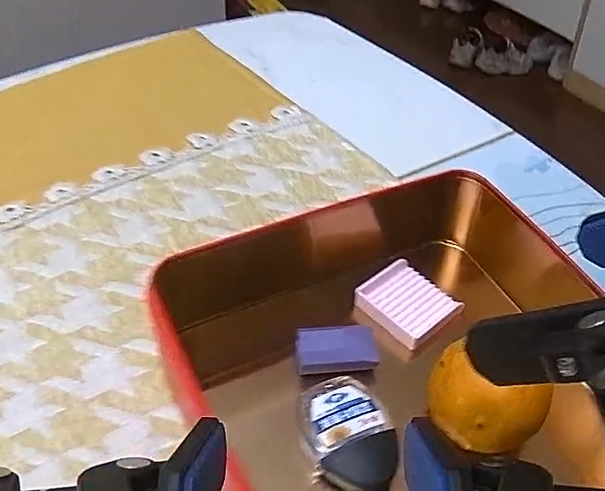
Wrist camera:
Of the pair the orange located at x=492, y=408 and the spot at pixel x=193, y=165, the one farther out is the spot at pixel x=193, y=165.
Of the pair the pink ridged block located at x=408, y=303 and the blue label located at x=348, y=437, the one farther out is the pink ridged block.
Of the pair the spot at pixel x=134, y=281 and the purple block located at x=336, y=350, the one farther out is the spot at pixel x=134, y=281.
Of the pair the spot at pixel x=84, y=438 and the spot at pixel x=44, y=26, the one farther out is the spot at pixel x=44, y=26.
